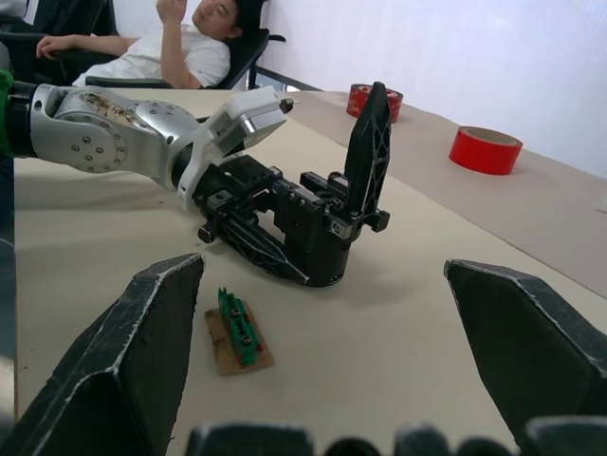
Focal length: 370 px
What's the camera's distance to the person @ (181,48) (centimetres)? 129.9 centimetres.
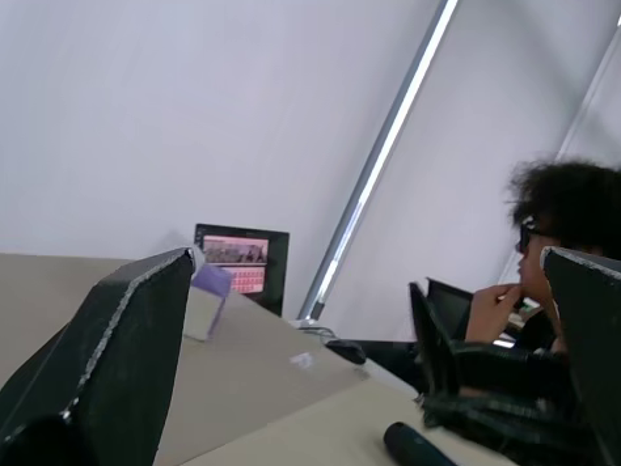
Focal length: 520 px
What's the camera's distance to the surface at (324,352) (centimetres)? 78.7 centimetres.
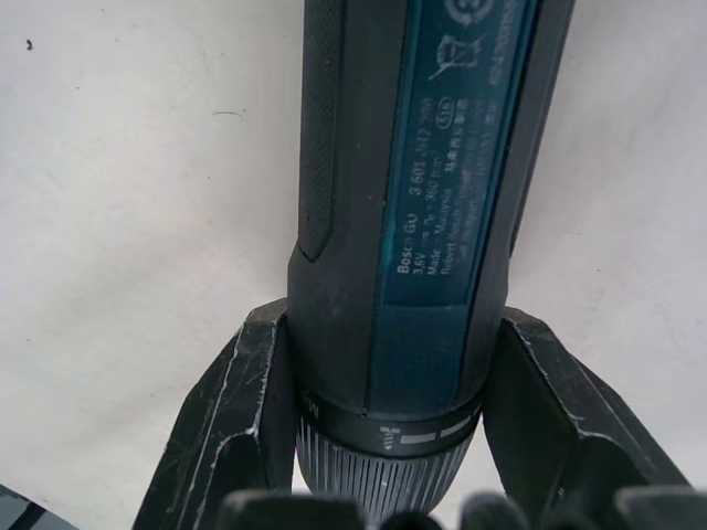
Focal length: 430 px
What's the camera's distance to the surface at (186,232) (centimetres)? 9.7 centimetres.
